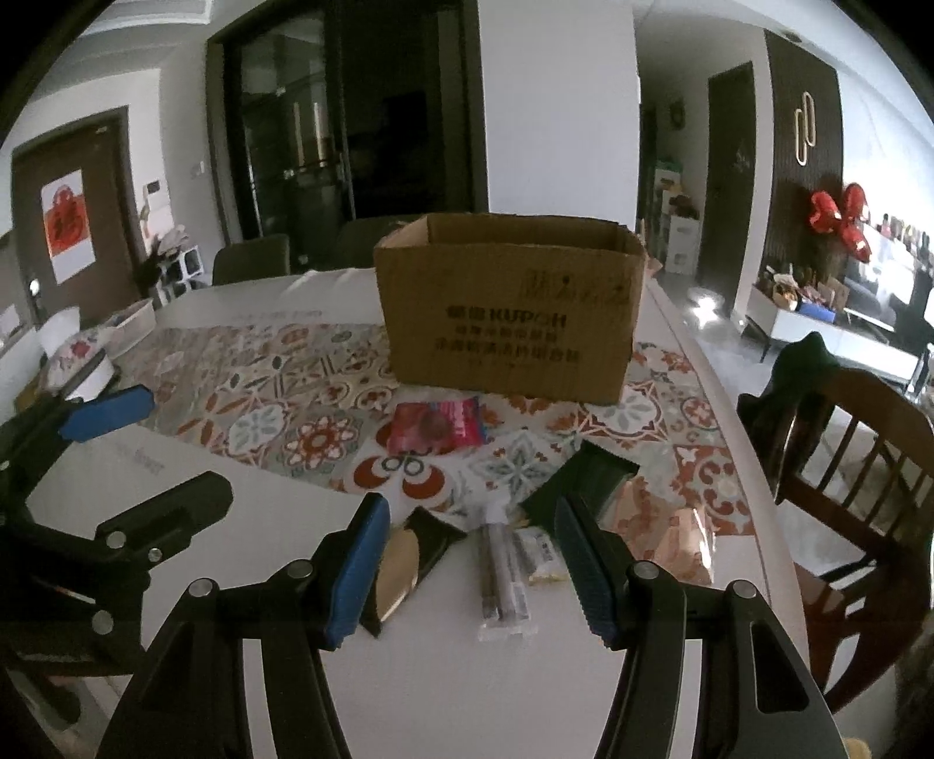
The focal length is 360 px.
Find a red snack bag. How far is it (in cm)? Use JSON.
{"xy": [449, 425], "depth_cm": 29.1}
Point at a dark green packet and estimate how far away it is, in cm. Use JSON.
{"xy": [591, 473], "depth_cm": 25.4}
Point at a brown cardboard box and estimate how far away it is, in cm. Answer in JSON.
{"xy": [491, 301], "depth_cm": 28.9}
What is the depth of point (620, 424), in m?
0.31
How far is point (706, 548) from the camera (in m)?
0.18
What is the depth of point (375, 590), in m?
0.19
